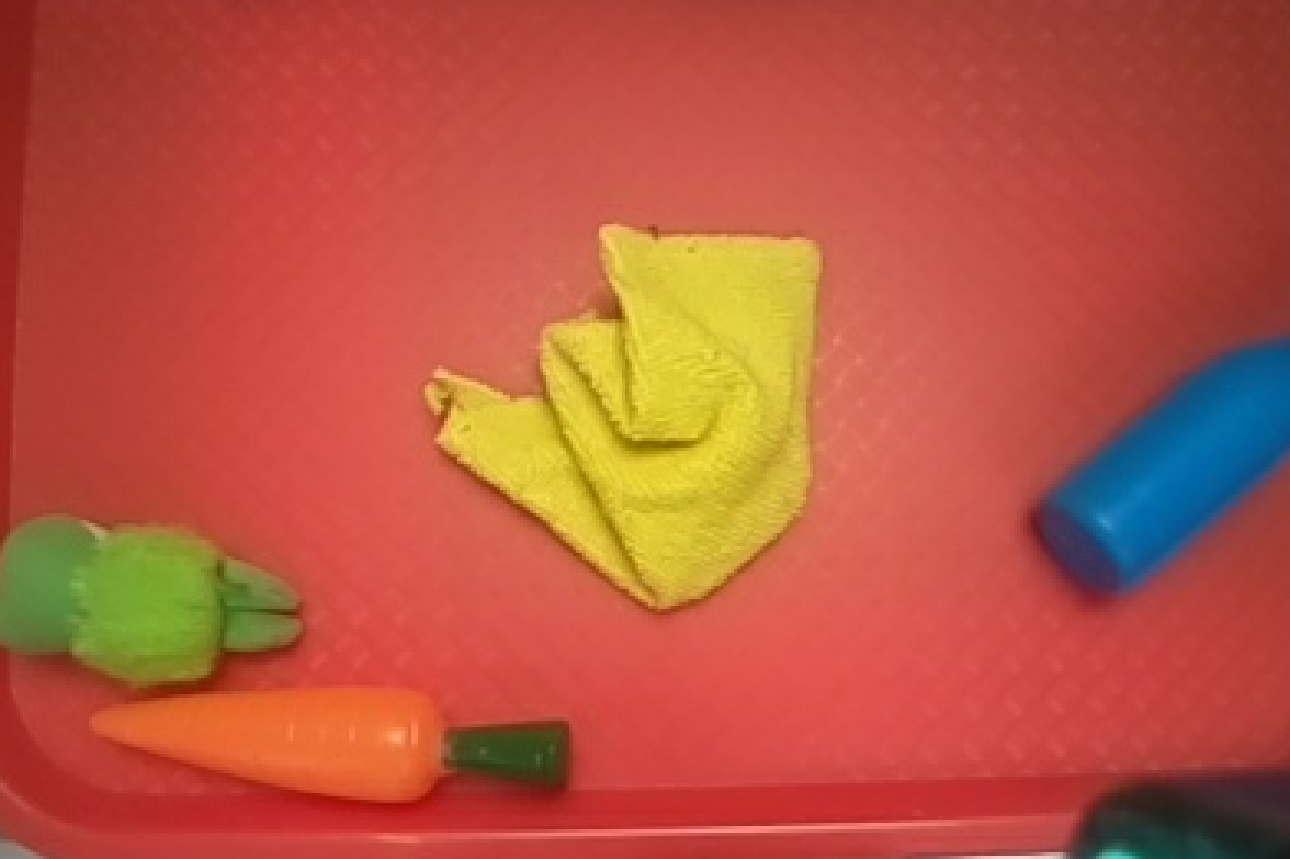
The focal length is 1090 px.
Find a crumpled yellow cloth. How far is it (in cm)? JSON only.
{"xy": [656, 406], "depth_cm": 26.2}
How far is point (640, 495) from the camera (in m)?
0.274
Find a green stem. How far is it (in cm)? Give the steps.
Pixel: (511, 752)
Endpoints: (445, 753), (567, 753)
Size in pixels = 567 − 445 = 122 px
Real size ≈ 3.2 cm
Distance from the camera = focal length × real size / size in pixels = 1090 × 3.2 / 122 = 28.6 cm
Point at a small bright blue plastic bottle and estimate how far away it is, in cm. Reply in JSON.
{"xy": [1196, 449], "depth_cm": 27.8}
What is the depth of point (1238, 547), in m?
0.295
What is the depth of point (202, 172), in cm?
30.1
